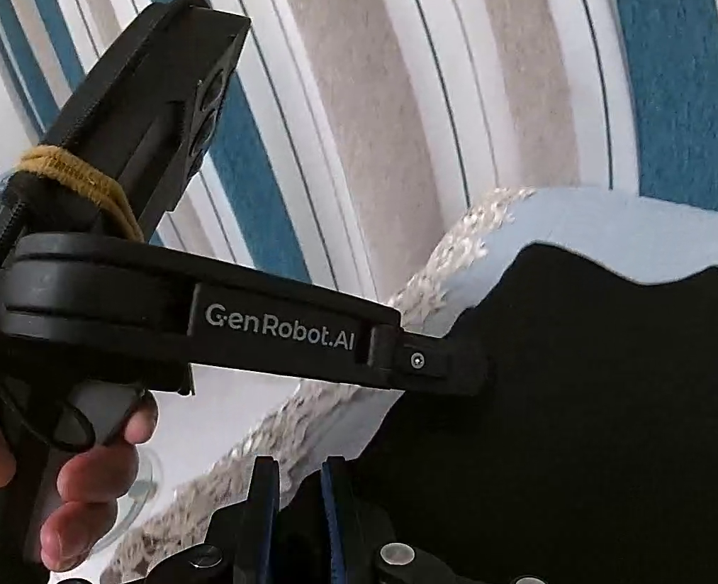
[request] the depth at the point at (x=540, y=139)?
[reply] Around 42.4 centimeters.
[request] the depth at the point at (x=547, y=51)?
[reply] Around 35.9 centimeters.
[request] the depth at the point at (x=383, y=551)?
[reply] Around 7.5 centimeters.
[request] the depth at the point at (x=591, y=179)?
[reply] Around 41.4 centimeters.
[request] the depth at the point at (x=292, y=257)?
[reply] Around 71.9 centimeters.
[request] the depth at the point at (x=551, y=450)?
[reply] Around 14.5 centimeters.
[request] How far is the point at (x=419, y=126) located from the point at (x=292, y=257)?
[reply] Around 31.9 centimeters.
